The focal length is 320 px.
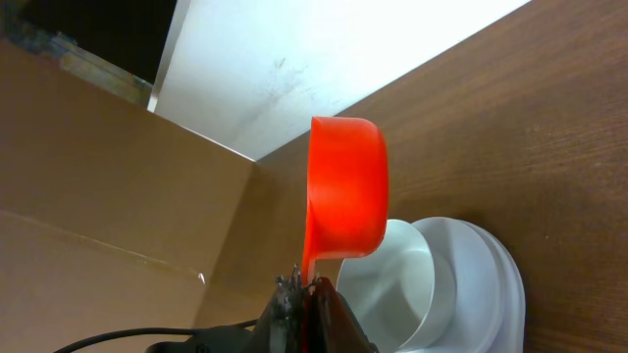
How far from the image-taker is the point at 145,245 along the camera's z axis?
0.901m

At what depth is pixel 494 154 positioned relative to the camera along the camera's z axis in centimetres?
34.5

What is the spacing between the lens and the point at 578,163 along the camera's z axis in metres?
0.273

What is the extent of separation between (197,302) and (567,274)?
3.041 feet

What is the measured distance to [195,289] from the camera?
94.4cm

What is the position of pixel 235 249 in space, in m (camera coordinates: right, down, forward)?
(-0.212, 0.208, 0.896)

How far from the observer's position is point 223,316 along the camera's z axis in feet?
2.505

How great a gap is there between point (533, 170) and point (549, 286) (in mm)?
110

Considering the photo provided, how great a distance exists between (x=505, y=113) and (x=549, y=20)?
121 millimetres

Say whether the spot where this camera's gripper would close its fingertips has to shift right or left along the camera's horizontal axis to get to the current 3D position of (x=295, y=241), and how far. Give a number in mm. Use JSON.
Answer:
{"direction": "left", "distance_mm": 30}

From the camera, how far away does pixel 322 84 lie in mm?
659

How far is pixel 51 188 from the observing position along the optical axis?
81.9 centimetres

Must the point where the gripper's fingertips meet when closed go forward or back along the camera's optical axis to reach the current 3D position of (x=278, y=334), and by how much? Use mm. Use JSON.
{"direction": "back", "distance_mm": 35}

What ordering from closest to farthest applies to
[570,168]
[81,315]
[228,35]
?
[570,168] → [228,35] → [81,315]

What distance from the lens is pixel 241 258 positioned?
82.4cm

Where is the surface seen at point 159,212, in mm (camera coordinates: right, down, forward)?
(-447, 107, 934)

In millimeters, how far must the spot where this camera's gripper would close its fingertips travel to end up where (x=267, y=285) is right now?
589

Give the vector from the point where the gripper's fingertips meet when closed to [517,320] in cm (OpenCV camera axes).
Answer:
(15.8, 7.6, 14.7)

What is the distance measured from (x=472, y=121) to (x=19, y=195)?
3.330ft

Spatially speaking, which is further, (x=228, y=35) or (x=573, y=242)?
(x=228, y=35)

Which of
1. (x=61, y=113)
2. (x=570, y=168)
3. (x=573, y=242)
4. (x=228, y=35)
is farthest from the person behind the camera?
(x=61, y=113)

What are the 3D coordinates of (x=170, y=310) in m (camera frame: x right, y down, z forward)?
(-0.402, 0.384, 0.902)

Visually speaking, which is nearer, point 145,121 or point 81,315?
point 81,315

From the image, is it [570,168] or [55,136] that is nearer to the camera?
[570,168]

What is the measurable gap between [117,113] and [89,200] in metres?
0.263

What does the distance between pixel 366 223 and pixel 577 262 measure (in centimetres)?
24.5

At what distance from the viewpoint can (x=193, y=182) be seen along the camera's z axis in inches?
39.27
